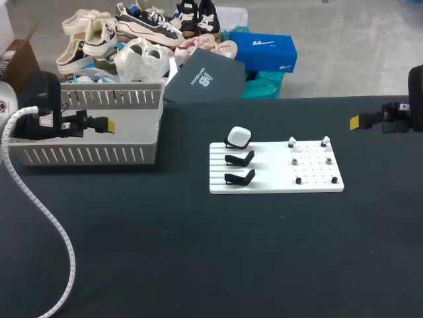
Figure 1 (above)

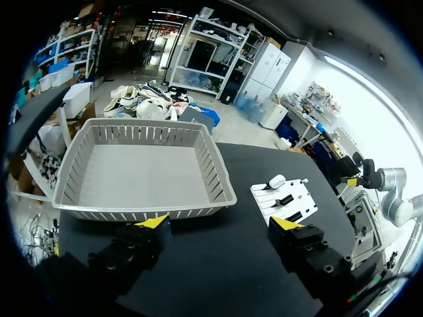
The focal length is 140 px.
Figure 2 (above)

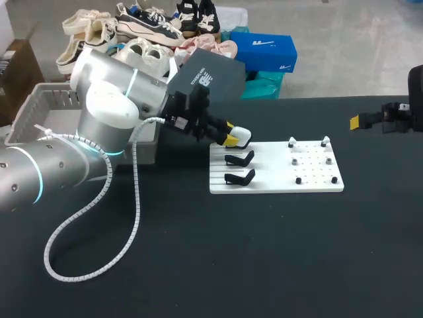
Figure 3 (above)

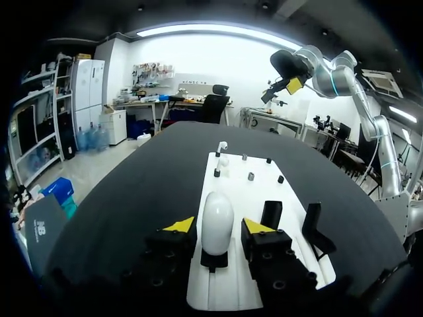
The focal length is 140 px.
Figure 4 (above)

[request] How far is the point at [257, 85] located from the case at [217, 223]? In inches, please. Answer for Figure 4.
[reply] 125.9 inches
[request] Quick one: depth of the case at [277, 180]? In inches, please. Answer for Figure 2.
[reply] 14.8 inches
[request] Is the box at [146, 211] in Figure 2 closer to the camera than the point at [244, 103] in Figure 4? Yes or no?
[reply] yes
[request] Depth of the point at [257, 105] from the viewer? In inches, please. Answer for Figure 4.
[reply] 110.8 inches
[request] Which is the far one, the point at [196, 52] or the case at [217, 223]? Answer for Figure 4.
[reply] the point at [196, 52]
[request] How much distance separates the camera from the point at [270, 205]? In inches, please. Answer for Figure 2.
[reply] 14.5 inches
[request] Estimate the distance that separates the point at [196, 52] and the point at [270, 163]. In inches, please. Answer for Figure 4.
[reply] 127.9 inches
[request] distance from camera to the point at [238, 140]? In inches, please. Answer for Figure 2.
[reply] 83.0 inches
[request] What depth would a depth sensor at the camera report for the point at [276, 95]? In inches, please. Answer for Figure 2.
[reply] 105.1 inches
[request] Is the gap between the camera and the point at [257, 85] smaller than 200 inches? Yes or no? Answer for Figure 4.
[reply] yes
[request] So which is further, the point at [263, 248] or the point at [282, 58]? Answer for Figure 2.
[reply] the point at [282, 58]
